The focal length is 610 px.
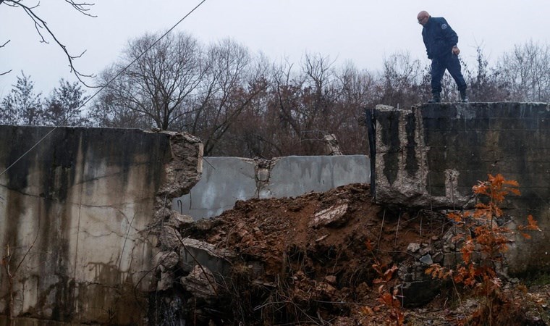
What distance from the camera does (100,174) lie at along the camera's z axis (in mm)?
6773

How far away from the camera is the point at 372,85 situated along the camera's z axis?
25.7 m

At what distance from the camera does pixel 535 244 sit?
22.2 ft

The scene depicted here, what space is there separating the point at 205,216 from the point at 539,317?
8.08m

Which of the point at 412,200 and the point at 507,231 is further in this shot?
the point at 412,200

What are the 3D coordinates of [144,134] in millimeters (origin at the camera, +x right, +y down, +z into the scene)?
(-1457, -319, 6801)

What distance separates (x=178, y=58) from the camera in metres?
25.4

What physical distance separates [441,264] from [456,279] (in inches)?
52.6

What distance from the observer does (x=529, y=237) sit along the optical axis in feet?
18.2

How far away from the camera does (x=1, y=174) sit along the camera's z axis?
683 cm

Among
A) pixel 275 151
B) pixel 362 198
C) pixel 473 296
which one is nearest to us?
pixel 473 296

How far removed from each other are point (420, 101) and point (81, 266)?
17613mm

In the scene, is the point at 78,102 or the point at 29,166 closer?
the point at 29,166

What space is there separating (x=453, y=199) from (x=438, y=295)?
3.59 ft

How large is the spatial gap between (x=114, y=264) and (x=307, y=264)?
2.17 m

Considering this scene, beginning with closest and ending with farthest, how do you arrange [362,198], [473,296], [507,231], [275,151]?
[507,231] < [473,296] < [362,198] < [275,151]

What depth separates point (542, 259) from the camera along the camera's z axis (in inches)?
265

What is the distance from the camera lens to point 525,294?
5512 mm

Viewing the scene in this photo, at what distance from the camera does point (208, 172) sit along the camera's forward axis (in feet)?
41.5

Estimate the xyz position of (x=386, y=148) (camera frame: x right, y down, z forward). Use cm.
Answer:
(129, -17, 705)

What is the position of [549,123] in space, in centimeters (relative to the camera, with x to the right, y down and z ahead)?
(312, -45, 692)

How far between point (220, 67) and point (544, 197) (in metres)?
20.8

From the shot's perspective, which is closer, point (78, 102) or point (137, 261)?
point (137, 261)
